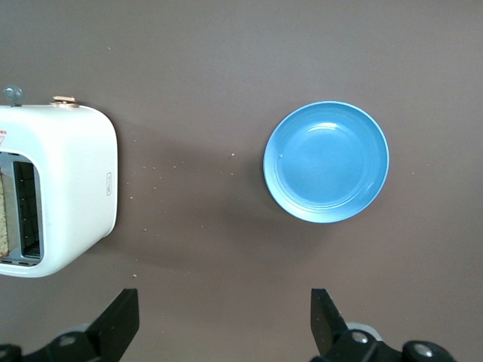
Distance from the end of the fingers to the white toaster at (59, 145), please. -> 30.4 cm
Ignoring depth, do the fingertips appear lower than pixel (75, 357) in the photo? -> no
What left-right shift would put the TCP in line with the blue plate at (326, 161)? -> 14.6 cm right
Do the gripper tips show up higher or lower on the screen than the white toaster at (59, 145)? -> lower
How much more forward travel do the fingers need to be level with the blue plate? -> 32.8 cm
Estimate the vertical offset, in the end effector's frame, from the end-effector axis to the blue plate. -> 7.1 cm up
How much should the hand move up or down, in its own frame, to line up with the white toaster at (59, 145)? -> 9.2 cm up
